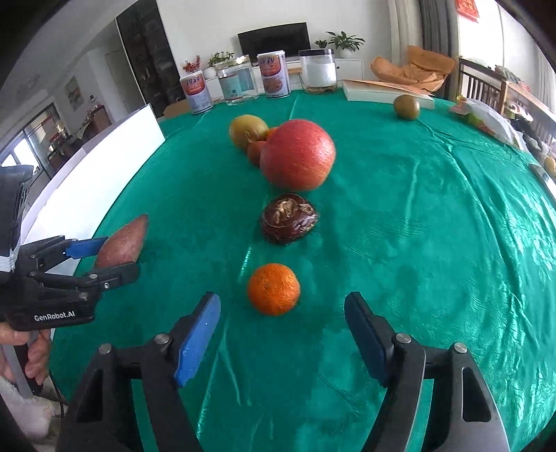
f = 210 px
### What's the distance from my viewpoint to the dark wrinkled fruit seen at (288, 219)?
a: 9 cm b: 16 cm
b

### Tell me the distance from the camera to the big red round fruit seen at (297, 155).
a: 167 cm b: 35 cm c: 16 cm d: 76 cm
c

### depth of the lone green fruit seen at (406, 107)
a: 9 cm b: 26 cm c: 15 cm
b

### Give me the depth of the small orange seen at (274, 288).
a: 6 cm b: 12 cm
b

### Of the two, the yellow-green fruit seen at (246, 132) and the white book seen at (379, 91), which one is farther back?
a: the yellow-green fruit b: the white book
b

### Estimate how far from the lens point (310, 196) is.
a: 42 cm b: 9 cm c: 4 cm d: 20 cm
d

